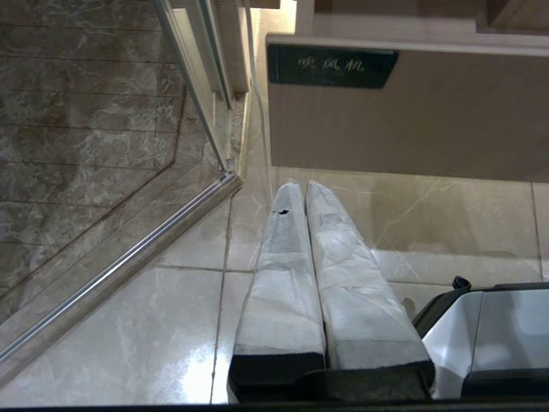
How far does pixel <201, 209> lie from the point of view of this shot? In inches, please. Reply in plain English.
The range from the camera to pixel <201, 209> is 24.1 inches.
Depth of pixel <34, 362> from the viewer? In inches, please. Reply in plain English.
In this image, the depth of pixel <34, 362> is roughly 21.8 inches.
Along the viewing direction, how far away is pixel <60, 395>? In inches, please. Reply in plain English.
Pixel <60, 395> has a depth from the camera of 21.3 inches.
Find the distance between pixel <7, 314> and the camera. In inches, please. Reply in plain English.
Measured from the camera, pixel <7, 314> is 22.0 inches away.
camera to pixel <16, 270> distance pls
In inches, please. Reply in plain English.
Measured from the camera, pixel <16, 270> is 22.6 inches away.
